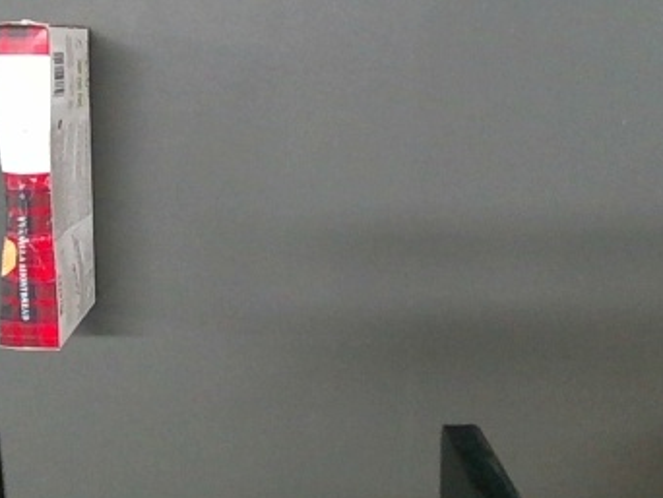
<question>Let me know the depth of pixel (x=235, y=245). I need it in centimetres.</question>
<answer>55.1 centimetres</answer>
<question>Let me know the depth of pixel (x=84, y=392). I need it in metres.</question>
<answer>0.573 metres</answer>
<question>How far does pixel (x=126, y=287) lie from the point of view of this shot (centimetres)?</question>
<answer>55.3 centimetres</answer>
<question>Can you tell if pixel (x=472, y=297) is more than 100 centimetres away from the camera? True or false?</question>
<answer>false</answer>
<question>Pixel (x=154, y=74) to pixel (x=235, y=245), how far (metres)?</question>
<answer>0.136 metres</answer>
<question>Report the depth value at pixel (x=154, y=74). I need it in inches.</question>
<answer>20.1 inches</answer>
